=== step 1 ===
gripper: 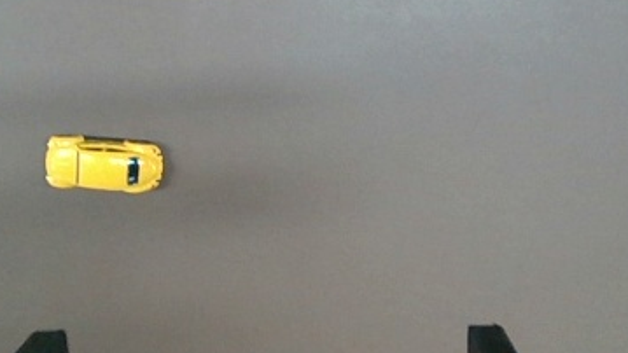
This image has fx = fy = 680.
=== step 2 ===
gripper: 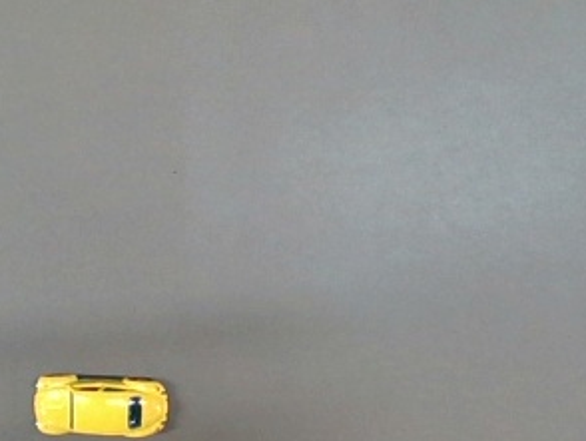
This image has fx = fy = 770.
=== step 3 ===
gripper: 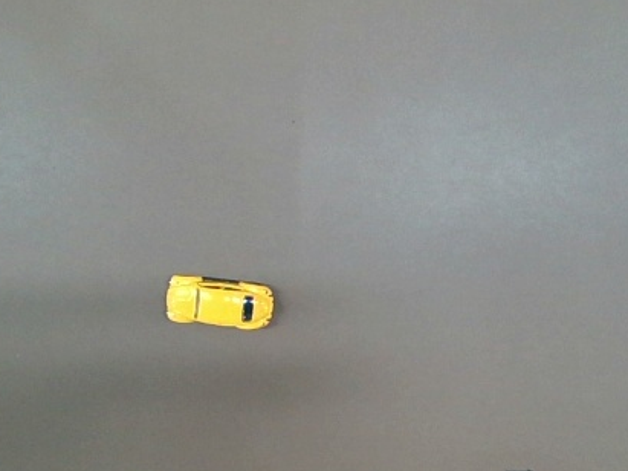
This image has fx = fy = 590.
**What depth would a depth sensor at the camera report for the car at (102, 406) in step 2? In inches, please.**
23.4 in

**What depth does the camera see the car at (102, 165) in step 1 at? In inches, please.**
23.4 in

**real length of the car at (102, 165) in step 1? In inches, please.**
4.2 in

